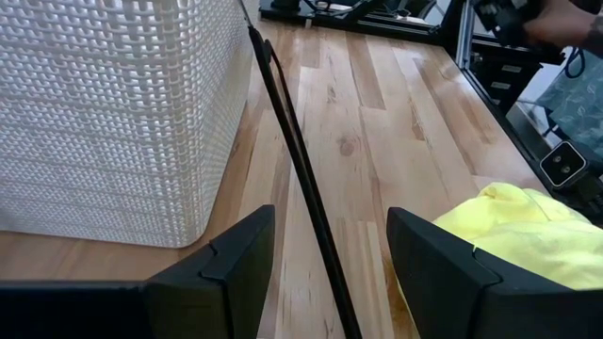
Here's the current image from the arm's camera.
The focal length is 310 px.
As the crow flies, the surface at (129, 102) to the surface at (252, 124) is 0.246 meters.
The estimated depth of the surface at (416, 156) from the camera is 0.386 meters.
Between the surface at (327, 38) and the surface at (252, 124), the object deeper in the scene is the surface at (327, 38).
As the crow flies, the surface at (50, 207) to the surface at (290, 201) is 0.186 meters.
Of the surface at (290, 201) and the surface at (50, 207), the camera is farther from the surface at (290, 201).
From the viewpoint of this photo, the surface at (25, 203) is 0.201 meters away.
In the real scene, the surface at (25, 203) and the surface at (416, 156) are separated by 0.380 meters, point to point.
